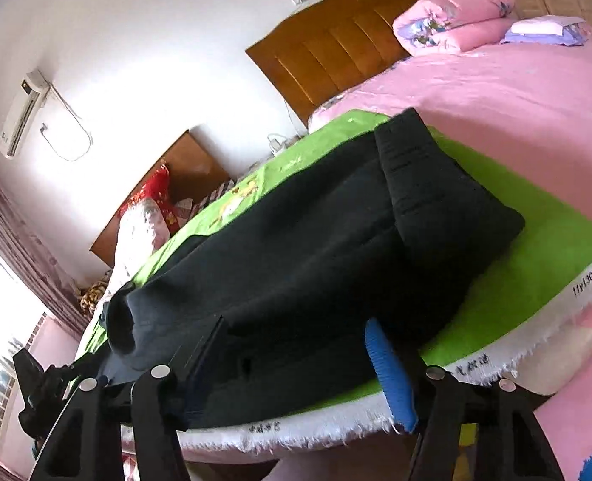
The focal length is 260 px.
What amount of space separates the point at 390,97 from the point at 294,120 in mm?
908

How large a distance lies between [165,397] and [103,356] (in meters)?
0.479

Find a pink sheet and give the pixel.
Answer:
(508, 89)

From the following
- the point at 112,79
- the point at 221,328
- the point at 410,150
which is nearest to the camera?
the point at 221,328

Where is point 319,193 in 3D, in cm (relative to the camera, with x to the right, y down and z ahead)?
(2.4, -4.8, 26.6)

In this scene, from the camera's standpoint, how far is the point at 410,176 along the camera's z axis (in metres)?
0.187

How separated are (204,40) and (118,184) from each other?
122.8cm

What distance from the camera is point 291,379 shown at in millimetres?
138

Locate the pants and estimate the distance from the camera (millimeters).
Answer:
[338,246], 188 millimeters

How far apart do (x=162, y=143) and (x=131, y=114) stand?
0.335 metres

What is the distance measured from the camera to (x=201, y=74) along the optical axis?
1.353 metres

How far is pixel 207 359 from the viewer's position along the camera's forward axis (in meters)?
0.083

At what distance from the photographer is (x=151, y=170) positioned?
1.630 m

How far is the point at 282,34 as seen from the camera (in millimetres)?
1187

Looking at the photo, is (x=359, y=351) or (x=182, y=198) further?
(x=182, y=198)

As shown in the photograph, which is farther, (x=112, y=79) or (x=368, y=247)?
(x=112, y=79)

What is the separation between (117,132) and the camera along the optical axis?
1.455 metres

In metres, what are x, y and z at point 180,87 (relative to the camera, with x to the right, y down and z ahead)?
(-0.747, -1.009, 1.377)

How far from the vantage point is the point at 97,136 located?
4.701 ft
